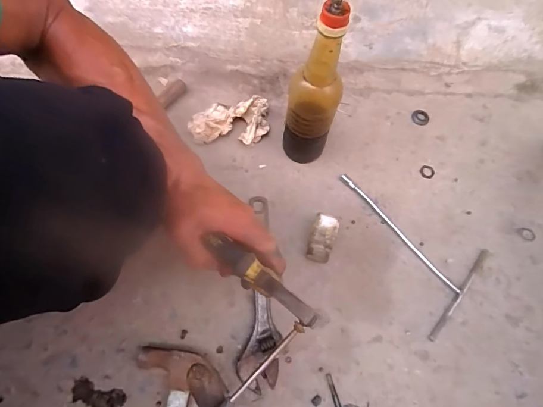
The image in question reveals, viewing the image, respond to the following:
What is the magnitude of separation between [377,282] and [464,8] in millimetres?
595

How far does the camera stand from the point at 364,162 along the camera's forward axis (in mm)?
617

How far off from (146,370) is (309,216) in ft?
1.121

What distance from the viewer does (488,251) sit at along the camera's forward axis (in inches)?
22.17

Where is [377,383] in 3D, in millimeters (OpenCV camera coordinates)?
(154, 261, 487)

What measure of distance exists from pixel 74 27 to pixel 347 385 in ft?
1.827

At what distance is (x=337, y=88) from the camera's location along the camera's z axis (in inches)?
18.37

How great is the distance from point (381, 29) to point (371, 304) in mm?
544

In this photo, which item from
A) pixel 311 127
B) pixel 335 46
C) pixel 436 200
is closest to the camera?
pixel 335 46

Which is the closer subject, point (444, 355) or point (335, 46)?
point (335, 46)

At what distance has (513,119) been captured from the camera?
0.666 metres

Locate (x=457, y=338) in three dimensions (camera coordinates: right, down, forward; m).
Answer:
(0.283, 0.205, 0.511)

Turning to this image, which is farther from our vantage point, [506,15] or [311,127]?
[506,15]

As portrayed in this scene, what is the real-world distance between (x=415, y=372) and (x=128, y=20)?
831mm

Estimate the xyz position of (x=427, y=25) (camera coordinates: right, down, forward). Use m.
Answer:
(0.319, -0.364, 0.688)

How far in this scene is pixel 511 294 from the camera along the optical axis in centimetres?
54.2

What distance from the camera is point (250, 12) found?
0.690 m

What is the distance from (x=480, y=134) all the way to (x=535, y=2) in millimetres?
315

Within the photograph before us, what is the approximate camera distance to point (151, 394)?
0.472 m

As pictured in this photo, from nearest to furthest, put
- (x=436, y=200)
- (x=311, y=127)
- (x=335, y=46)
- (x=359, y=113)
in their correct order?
1. (x=335, y=46)
2. (x=311, y=127)
3. (x=436, y=200)
4. (x=359, y=113)

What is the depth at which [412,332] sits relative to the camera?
51.1 centimetres

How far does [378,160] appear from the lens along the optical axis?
61.8 centimetres
